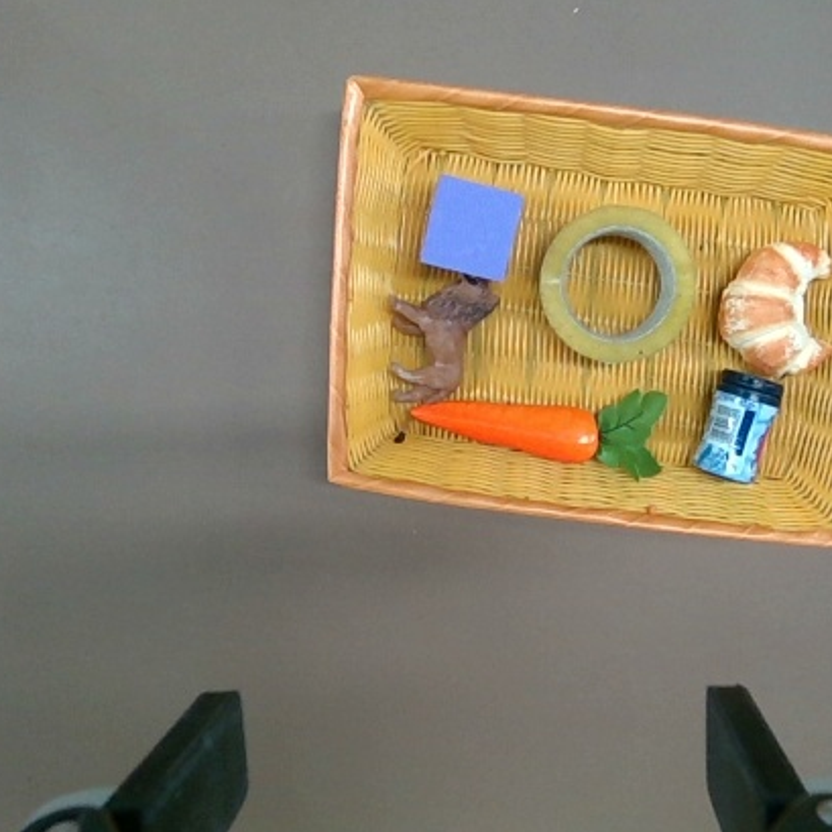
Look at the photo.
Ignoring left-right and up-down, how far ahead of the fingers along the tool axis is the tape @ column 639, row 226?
41.3 centimetres.
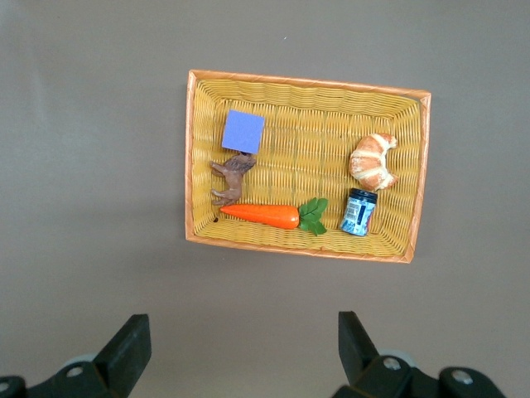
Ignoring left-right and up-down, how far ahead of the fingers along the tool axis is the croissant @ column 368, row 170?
38.7 centimetres.
